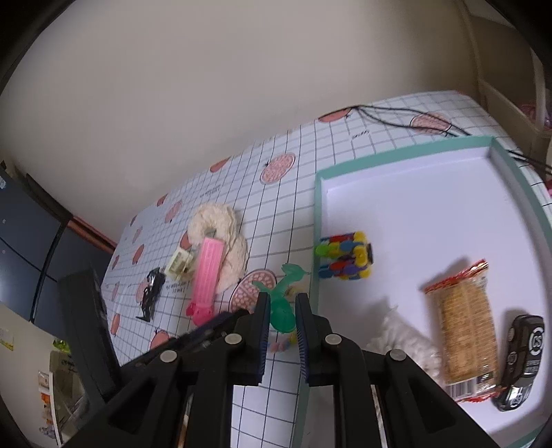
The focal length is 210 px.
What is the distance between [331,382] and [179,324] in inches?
10.95

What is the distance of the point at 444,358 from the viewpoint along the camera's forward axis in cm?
9.2

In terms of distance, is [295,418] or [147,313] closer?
[295,418]

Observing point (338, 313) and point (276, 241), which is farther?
point (276, 241)

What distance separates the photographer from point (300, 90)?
13.64 inches

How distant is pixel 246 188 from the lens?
14.06 inches

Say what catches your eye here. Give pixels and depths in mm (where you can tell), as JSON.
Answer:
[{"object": "black toy car", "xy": [523, 362]}, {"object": "teal-rimmed tray", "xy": [400, 155], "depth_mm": 190}, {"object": "multicoloured block cube", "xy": [345, 257], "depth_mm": 161}]

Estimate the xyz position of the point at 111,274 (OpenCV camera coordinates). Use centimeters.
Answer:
(-66.2, 12.3, 63.7)

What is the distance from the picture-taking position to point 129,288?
1.499 feet

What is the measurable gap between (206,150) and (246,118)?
0.500 feet

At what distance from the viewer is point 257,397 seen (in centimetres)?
16.5

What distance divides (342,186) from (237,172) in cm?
25.0

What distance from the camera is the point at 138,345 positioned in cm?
31.2

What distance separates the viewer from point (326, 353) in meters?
0.074

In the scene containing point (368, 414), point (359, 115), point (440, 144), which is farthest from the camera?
point (359, 115)

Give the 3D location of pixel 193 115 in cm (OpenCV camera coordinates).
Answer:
(-21.1, -31.1, 41.9)

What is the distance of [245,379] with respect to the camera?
6.6 cm

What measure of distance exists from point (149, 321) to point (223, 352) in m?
0.343
